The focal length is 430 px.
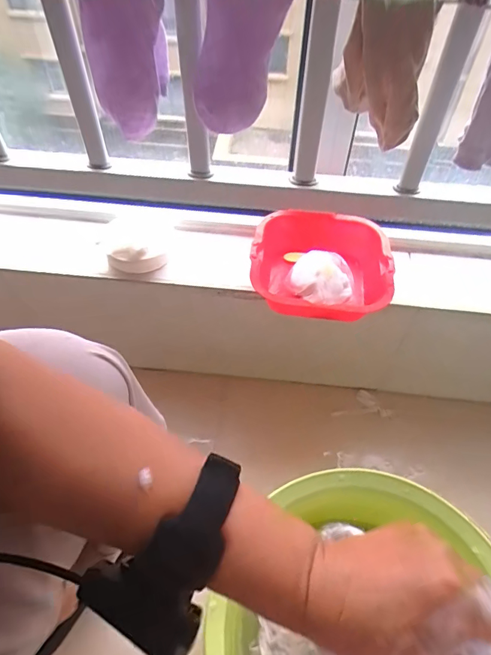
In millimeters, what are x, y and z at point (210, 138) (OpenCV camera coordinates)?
(-39, -212, 498)

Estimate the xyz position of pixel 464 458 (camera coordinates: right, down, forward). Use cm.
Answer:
(38.3, 22.8, 73.5)

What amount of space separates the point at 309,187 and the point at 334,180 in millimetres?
36

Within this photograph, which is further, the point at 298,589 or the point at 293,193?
the point at 293,193

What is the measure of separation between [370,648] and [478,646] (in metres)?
0.05

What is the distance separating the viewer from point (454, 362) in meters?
0.69

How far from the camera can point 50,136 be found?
24.94 inches

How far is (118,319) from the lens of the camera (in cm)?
70.4

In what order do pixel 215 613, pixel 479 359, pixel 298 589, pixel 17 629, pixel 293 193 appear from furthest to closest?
pixel 479 359
pixel 293 193
pixel 215 613
pixel 17 629
pixel 298 589

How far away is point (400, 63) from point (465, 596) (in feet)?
1.30

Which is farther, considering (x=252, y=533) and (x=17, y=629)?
(x=17, y=629)

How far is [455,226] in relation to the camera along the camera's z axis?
2.166 feet

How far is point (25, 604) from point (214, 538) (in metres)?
0.17

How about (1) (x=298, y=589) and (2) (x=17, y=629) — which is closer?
(1) (x=298, y=589)

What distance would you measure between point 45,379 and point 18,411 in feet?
0.07

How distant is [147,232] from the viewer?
0.71 metres

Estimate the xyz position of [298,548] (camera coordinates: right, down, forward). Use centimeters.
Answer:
(2.9, 11.9, 22.5)

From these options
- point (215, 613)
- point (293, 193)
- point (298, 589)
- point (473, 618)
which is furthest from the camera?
point (293, 193)

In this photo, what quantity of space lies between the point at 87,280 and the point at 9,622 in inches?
17.34

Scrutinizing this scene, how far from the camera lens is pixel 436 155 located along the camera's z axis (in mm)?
588

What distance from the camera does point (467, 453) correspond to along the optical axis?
0.73m

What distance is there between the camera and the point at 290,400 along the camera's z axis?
75.9 centimetres

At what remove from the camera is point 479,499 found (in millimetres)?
718
